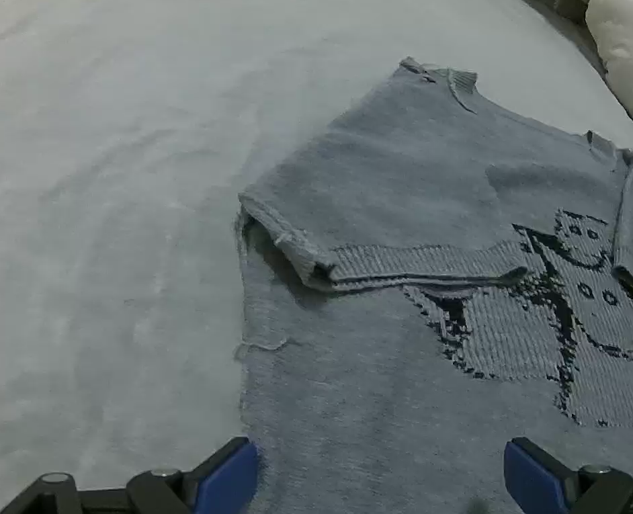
The distance from the camera to the surface at 169,381 is 7 inches.
Measured from the camera, the closer of the surface at 207,2 and the surface at 65,379 is the surface at 65,379.
The surface at 36,375 lies at roughly 6 inches from the camera.
